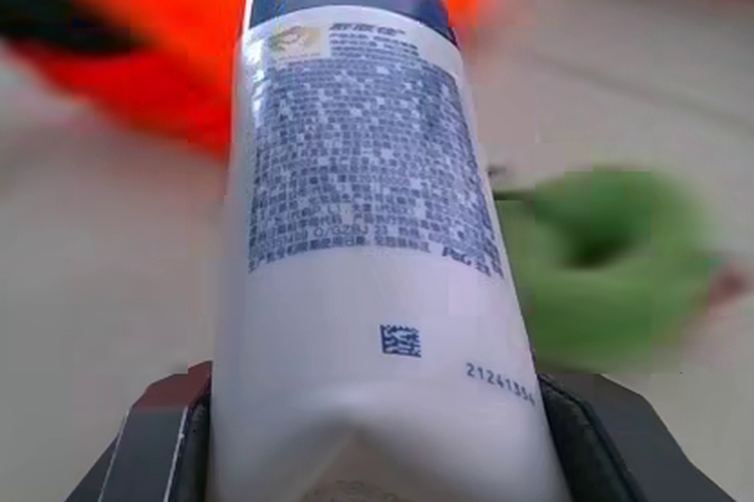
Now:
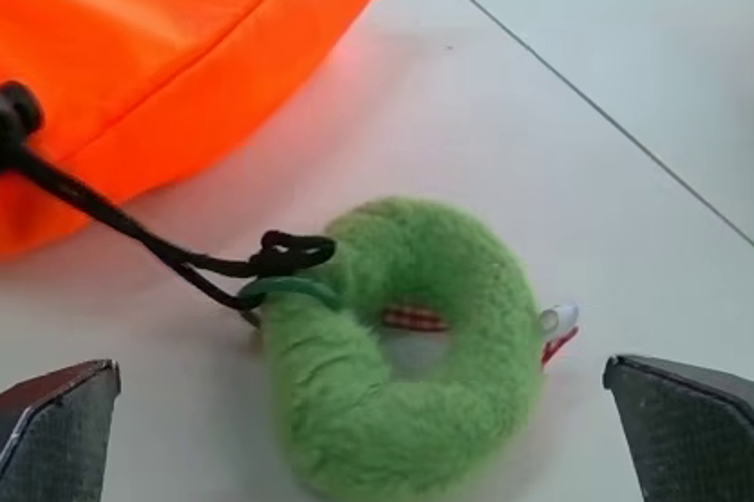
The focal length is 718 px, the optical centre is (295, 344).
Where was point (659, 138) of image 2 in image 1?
hidden
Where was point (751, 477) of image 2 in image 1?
on the gripper
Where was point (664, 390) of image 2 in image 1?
on the gripper
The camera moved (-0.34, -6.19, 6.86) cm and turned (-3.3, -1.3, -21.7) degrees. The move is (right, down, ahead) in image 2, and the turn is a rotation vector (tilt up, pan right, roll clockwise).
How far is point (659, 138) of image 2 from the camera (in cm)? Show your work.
In image 1: hidden, so can't triangulate
Depth by eye ~ 25.5 cm
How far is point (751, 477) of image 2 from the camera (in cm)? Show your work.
In image 1: it moves with the camera, so can't triangulate
Depth by eye ~ 7.0 cm
